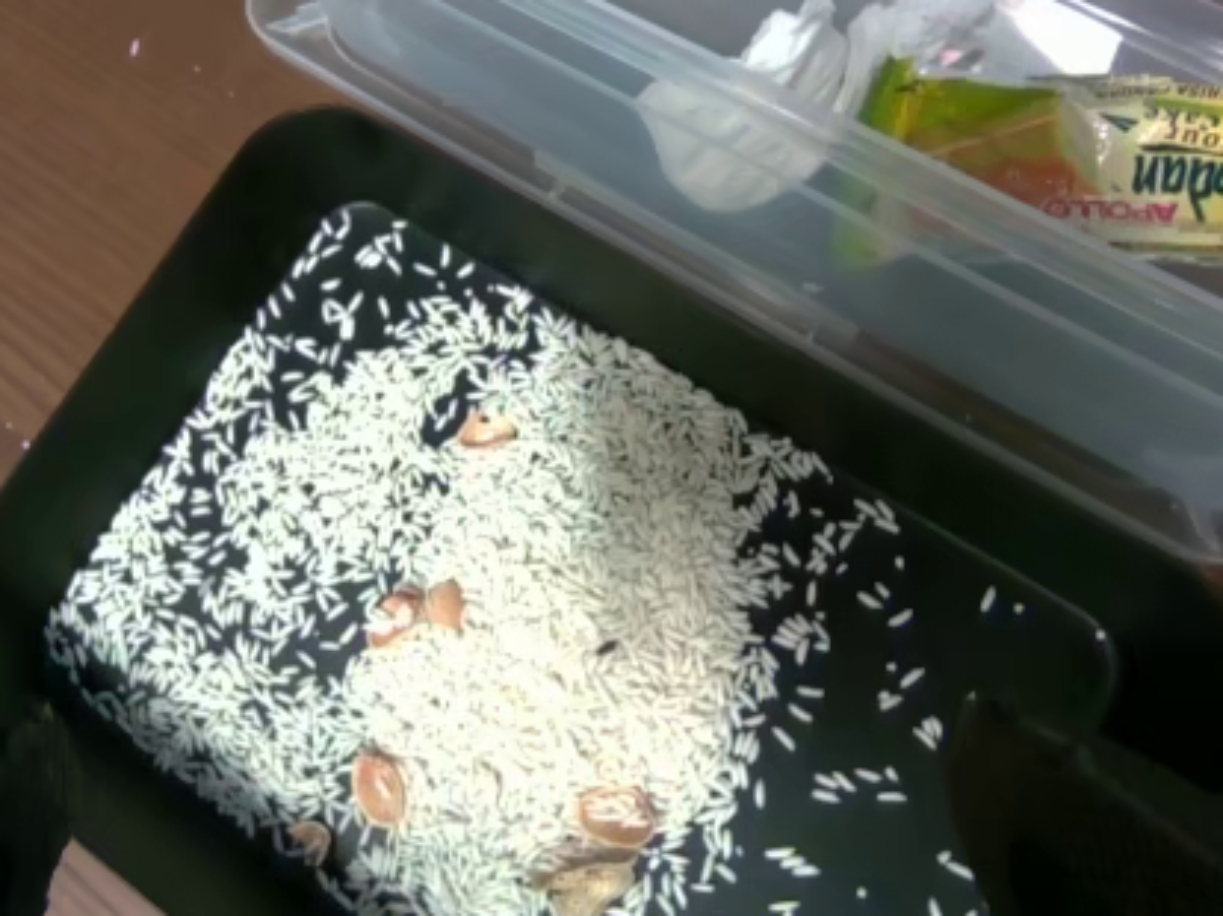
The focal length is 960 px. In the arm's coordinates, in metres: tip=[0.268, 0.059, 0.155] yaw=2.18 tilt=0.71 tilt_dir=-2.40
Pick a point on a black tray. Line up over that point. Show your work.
Black tray: pixel (1174, 701)
Where the gripper would land: (564, 687)
Offset right in the image ≈ 0.143 m
Offset up in the image ≈ -0.002 m
Image right, in the arm's axes = (cos(yaw), sin(yaw)) = (cos(2.18), sin(2.18)) = (-0.572, 0.820)
Image up, in the arm's axes = (-sin(yaw), cos(yaw)) = (-0.820, -0.572)
Move = offset right · image right + offset up · image up = 0.143 · (-0.572, 0.820) + (-0.002) · (-0.820, -0.572) = (-0.080, 0.118) m
Target = tip + move = (0.268, 0.059) + (-0.080, 0.118) = (0.188, 0.177) m
Distance to move = √((-0.080)² + 0.118²) = 0.143 m
Lined up already (within 0.02 m)? 0.143 ≥ 0.02, so no
